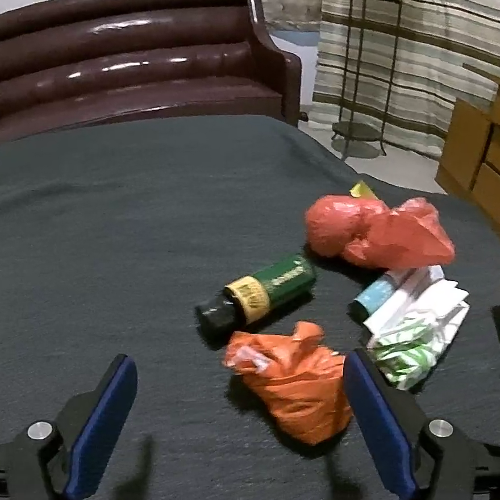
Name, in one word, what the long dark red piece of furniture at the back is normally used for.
Sitting
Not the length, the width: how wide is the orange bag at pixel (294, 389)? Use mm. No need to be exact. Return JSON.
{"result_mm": 34}
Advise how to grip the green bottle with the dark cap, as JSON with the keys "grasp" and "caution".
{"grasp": "close the jaws across the middle of its body", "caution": "it is lying on its side and may roll"}
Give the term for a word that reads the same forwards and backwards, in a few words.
A palindrome
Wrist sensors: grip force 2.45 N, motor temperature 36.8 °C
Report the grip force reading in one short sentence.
The grip force is 2.45 N.
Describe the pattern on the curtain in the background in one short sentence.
The curtain has horizontal stripes in light and darker brownish tones.
